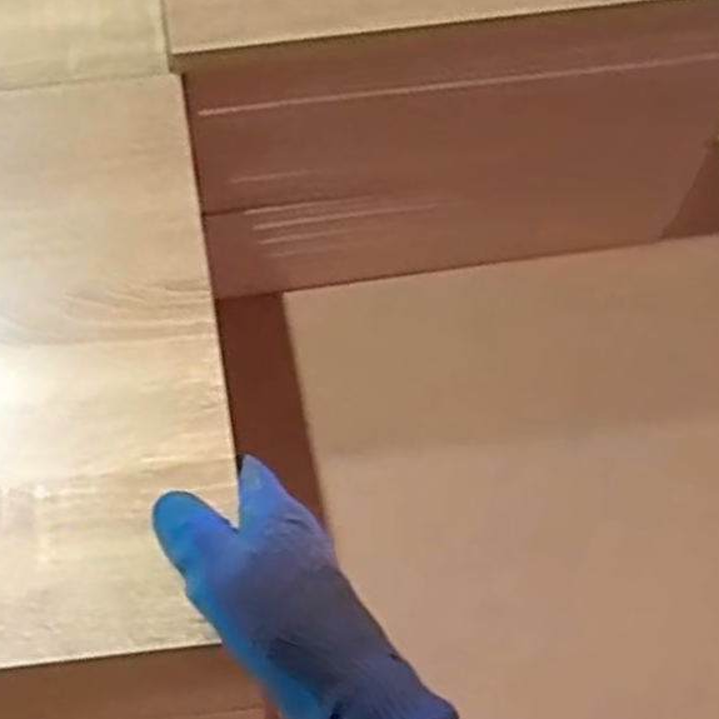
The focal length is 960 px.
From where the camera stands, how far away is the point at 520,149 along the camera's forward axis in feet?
2.448

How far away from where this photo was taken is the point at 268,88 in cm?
63.5

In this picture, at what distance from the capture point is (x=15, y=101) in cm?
60.2

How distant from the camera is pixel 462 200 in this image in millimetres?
777

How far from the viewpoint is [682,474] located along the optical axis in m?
0.730

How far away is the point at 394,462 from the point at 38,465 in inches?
12.29

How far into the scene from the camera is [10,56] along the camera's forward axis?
62.9 centimetres

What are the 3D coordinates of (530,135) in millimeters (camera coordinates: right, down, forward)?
(114, -154, 737)

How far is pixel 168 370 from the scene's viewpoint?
18.61 inches

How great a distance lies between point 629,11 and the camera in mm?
672

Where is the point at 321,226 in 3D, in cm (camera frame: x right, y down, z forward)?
(-3.3, -9.8, 75.5)

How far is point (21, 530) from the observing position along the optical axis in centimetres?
41.2

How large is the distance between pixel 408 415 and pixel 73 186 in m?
0.299

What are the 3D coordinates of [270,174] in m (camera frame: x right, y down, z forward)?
(-0.067, -0.128, 0.702)

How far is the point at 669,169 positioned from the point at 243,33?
13.83 inches

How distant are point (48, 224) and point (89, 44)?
0.166 meters

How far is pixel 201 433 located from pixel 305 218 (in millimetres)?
326
